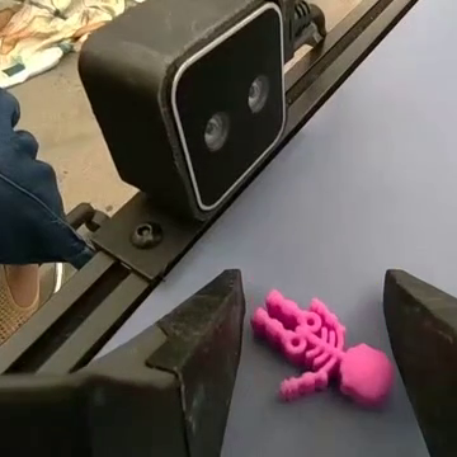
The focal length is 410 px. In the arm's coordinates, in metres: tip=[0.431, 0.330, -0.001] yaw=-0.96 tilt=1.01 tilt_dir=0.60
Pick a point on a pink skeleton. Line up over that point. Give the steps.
Pink skeleton: pixel (320, 352)
Going straight down, the gripper lands at: (313, 301)
Error right in the picture: about 0.000 m
Error up in the picture: about -0.017 m
Picture right, in the arm's axes = (cos(yaw), sin(yaw)) = (cos(-0.96), sin(-0.96)) = (0.574, -0.819)
Picture up, in the arm's axes = (-sin(yaw), cos(yaw)) = (0.819, 0.574)
Move = error right * picture right + error up * picture up = 0.000 * (0.574, -0.819) + (-0.017) * (0.819, 0.574) = (-0.014, -0.010) m
Goal = tip + move = (0.431, 0.330) + (-0.014, -0.010) = (0.417, 0.320) m
Length of the move = sqrt((-0.014)^2 + (-0.010)^2) = 0.017 m
Lined up before moving (within 0.02 m)? 0.017 < 0.02, so yes
